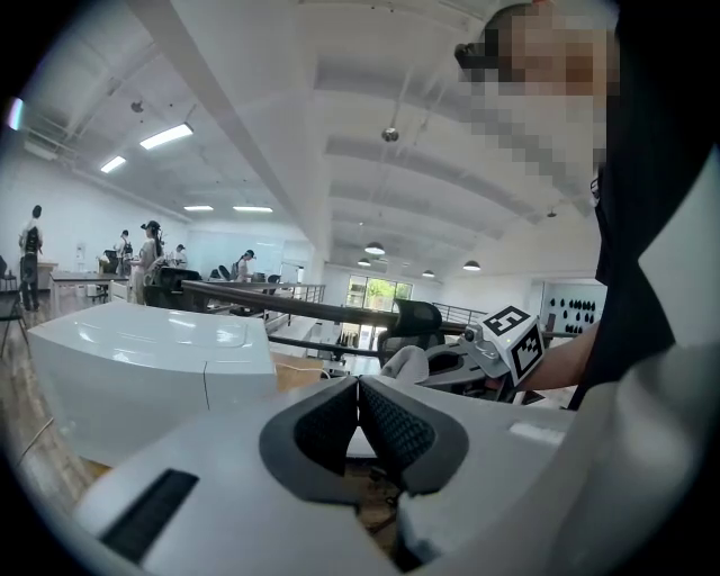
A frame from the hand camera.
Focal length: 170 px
1. From the camera, how far is the spot at column 305, row 181? Roughly is fine.
2.4 m or so.
2. Depth difference? the spot at column 422, row 253 vs. the spot at column 308, row 149. Roughly is fine.
Just about 4.0 m.
3. Which is the closer of the two, the spot at column 267, row 366 or the spot at column 510, row 230?
The spot at column 267, row 366 is closer.
4. Depth-wise, how much farther is the spot at column 219, row 252 than the spot at column 455, row 363? Roughly is fine.
Close to 4.1 m.
5. How far is it from the spot at column 510, row 230 over to the spot at column 308, row 149? Roughly is fine.
Roughly 5.6 m in a straight line.
6. Could you tell me how far apart the spot at column 305, row 181 and the spot at column 219, row 252 really are? Roughly is fine.
I'd say 4.0 m.
